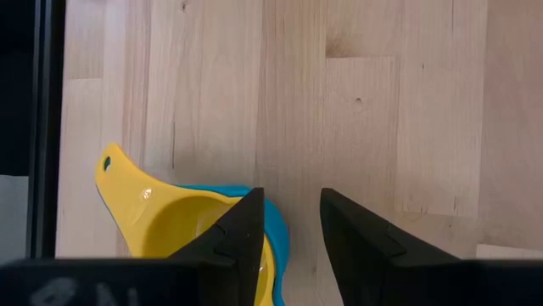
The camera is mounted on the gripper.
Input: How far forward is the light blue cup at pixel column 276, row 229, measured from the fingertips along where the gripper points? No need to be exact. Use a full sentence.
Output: Only counting the approach direction, the light blue cup at pixel column 276, row 229 is forward of the fingertip plane by 4cm.
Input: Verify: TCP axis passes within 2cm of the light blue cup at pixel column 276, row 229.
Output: no
